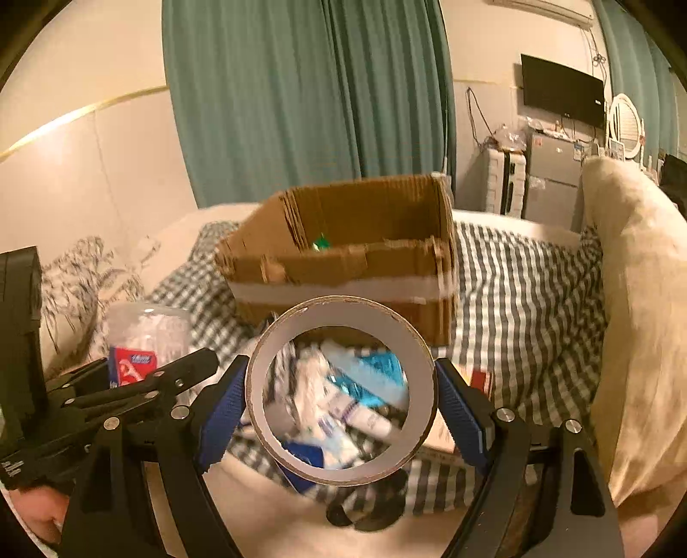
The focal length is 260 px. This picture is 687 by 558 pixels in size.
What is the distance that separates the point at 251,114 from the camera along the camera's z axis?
3.600ft

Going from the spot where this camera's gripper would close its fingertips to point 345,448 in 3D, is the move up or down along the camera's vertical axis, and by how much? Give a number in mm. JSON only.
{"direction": "down", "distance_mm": 110}

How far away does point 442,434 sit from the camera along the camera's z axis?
7.53 inches

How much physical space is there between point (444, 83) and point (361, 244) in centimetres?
194.4

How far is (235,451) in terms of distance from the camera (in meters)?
0.233

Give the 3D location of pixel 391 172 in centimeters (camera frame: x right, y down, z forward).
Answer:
(43.2, -102.5, 215.6)

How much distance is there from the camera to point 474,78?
133.6 cm

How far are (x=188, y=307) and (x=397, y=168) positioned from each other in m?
2.190

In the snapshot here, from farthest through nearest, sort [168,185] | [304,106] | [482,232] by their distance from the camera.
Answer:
[304,106] → [168,185] → [482,232]

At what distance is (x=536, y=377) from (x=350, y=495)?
0.231 metres

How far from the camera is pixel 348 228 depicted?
0.473 meters

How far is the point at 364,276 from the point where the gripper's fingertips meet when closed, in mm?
134

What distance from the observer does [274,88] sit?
1172 mm

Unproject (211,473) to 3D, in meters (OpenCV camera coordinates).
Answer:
(-0.146, 0.205, 0.213)

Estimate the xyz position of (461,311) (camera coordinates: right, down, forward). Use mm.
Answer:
(169, 33, 349)

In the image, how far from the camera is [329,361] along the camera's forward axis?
12.52 inches

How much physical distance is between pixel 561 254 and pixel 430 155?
191.4 centimetres

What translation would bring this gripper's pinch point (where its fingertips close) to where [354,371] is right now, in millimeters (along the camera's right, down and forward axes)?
(13, 62, 172)

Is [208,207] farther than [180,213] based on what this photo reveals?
Yes

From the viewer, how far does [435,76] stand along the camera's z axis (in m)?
1.466

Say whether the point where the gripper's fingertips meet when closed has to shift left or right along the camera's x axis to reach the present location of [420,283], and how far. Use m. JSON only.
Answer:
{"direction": "right", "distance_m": 0.074}

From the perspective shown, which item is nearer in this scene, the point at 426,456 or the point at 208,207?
the point at 426,456

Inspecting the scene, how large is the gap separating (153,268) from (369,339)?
2.215ft

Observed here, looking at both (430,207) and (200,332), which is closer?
(200,332)

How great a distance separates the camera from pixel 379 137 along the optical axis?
2.015 m

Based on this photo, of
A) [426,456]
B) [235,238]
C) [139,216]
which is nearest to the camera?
[426,456]

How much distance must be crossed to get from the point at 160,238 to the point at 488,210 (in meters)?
1.863
